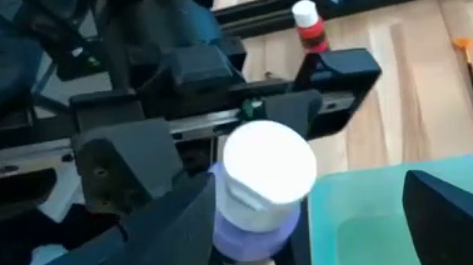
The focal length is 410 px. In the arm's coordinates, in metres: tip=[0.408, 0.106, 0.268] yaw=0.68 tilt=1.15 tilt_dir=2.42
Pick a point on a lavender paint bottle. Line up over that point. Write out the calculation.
Lavender paint bottle: at (258, 208)
Where the gripper would land: below the picture
Gap right in the picture ~ -0.018 m
Gap up in the picture ~ -0.001 m
Picture right, in the arm's axes = (cos(yaw), sin(yaw)) = (cos(0.68), sin(0.68)) = (0.778, 0.629)
Picture up, in the arm's axes = (-sin(yaw), cos(yaw)) = (-0.629, 0.778)
Move = gap right * picture right + gap up * picture up = -0.018 * (0.778, 0.629) + (-0.001) * (-0.629, 0.778) = (-0.013, -0.012) m
New position = tip + move = (0.408, 0.106) + (-0.013, -0.012) = (0.395, 0.094) m
Distance to move = sqrt((-0.013)**2 + (-0.012)**2) = 0.018 m
Lined up before the move (within 0.02 m)? 0.018 < 0.02, so yes
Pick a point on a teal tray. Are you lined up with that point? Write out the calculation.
Teal tray: at (383, 258)
Where the gripper would land: below the picture
Gap right in the picture ~ -0.015 m
Gap up in the picture ~ 0.102 m
Picture right, in the arm's axes = (cos(yaw), sin(yaw)) = (cos(0.68), sin(0.68)) = (0.778, 0.629)
Picture up, in the arm's axes = (-sin(yaw), cos(yaw)) = (-0.629, 0.778)
Move = gap right * picture right + gap up * picture up = -0.015 * (0.778, 0.629) + 0.102 * (-0.629, 0.778) = (-0.076, 0.070) m
New position = tip + move = (0.408, 0.106) + (-0.076, 0.070) = (0.332, 0.176) m
Distance to move = sqrt((-0.076)**2 + 0.070**2) = 0.103 m
Lined up (within 0.02 m)? 0.103 >= 0.02, so no
